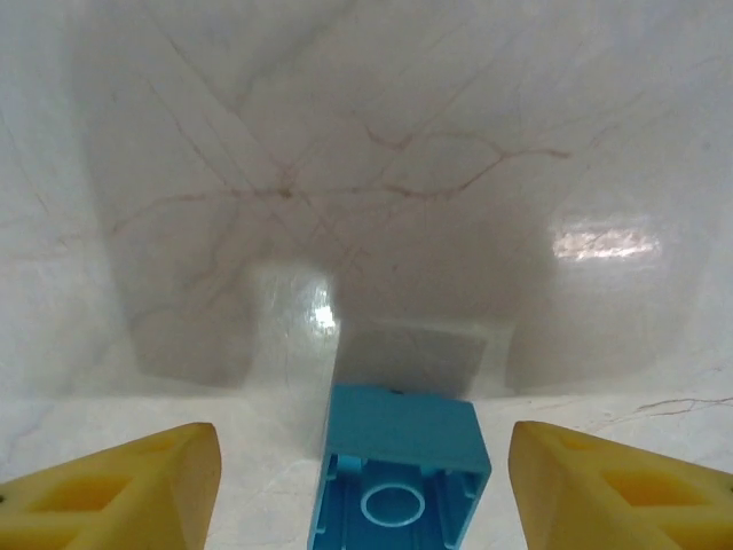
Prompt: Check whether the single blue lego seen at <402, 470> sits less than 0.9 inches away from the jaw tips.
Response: yes

